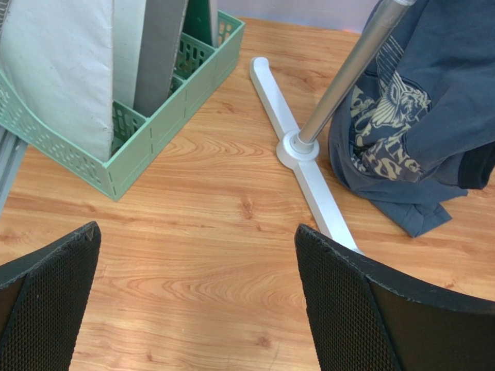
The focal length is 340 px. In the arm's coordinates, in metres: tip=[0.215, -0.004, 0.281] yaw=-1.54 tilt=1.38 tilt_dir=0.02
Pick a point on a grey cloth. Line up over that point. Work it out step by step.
Grey cloth: at (426, 127)
Where the gripper would land: (179, 319)
Error right in the image ≈ 0.208 m
Error up in the image ≈ 0.138 m
Image right, in the arm's axes = (cos(yaw), sin(yaw)) = (cos(-1.54), sin(-1.54)) = (0.031, -1.000)
Image up, in the arm's axes = (-sin(yaw), cos(yaw)) = (1.000, 0.031)
Move = error right × image right + error up × image up = 0.208 × (0.031, -1.000) + 0.138 × (1.000, 0.031) = (0.144, -0.204) m
Target = tip + move = (0.215, -0.004) + (0.144, -0.204) = (0.359, -0.208) m
Distance to move = √(0.144² + (-0.204)²) = 0.250 m
Lined up already (within 0.02 m)? 0.250 ≥ 0.02, so no
